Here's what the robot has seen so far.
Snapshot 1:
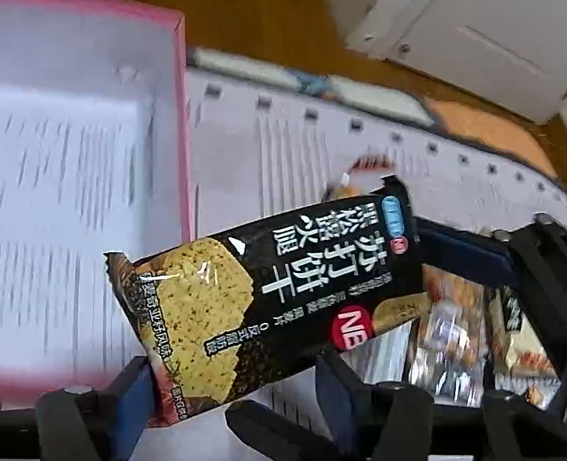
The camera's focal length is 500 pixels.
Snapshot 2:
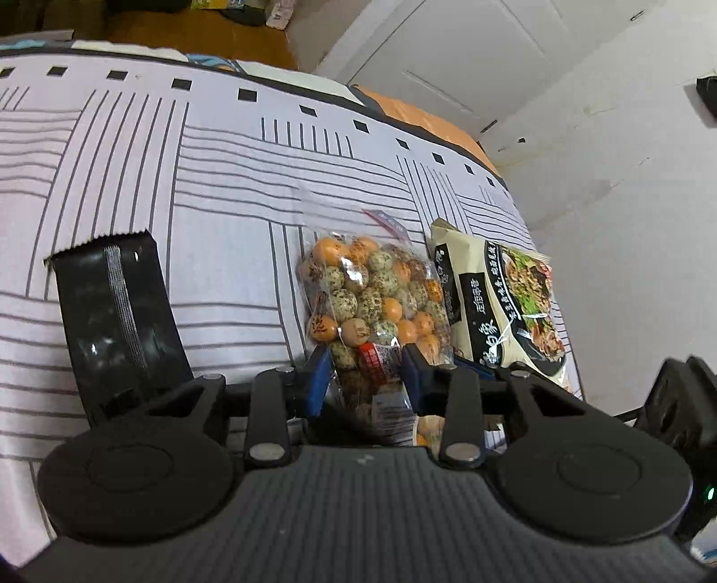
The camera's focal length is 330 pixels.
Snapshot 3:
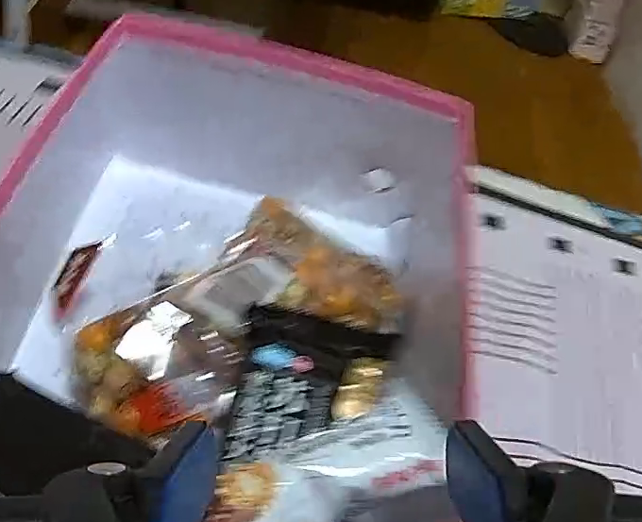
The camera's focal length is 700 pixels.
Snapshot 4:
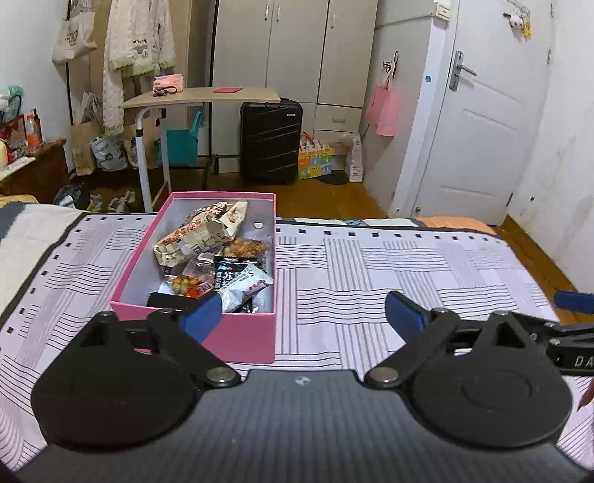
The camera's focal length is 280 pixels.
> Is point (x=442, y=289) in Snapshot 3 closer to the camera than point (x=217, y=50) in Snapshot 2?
Yes
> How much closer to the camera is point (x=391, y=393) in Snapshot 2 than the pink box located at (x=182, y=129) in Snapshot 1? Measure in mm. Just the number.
181
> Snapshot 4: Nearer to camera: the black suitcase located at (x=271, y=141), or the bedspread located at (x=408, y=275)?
bedspread
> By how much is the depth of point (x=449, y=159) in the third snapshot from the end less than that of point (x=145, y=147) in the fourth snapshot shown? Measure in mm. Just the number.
938
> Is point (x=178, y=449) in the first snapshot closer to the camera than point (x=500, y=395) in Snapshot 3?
Yes
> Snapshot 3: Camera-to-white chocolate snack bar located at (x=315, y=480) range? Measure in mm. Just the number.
230
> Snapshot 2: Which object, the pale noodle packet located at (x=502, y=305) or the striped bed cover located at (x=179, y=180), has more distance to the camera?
pale noodle packet
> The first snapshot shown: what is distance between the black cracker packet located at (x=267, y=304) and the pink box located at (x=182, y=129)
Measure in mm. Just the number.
211
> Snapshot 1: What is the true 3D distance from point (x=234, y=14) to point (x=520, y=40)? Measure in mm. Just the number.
949
